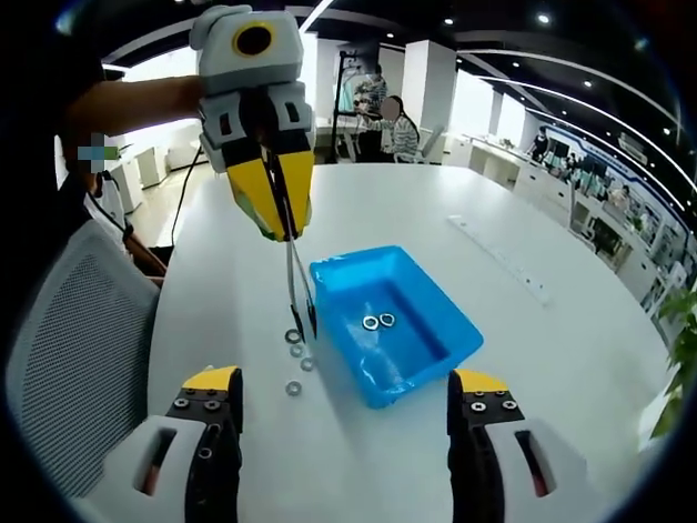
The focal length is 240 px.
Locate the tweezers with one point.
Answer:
[291, 287]

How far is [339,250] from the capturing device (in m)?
0.37

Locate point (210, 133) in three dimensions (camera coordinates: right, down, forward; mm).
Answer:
(-84, -79, 110)

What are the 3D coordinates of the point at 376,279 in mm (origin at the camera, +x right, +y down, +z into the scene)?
(37, 23, 309)

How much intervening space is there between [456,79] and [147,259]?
17.095ft

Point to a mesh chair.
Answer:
[69, 351]

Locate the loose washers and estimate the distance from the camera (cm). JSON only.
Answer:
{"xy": [296, 349], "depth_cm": 22.8}

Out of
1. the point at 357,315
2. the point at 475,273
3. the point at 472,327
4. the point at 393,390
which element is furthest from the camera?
the point at 475,273

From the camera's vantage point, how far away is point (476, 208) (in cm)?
58.2

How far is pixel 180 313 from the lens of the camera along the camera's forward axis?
241mm

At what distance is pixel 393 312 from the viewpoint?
0.27 meters

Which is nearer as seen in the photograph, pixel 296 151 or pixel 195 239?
pixel 296 151

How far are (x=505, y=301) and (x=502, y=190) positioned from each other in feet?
2.46

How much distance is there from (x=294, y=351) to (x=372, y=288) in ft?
0.43

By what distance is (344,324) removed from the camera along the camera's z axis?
196 millimetres

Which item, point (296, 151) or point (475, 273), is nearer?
point (296, 151)

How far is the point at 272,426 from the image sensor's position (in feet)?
0.52

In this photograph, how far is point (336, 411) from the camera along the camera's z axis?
178 mm

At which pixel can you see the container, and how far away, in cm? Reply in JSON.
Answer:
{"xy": [435, 330], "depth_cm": 24.4}

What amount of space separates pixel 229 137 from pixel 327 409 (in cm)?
22.3

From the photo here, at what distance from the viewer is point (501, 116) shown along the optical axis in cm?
386.7
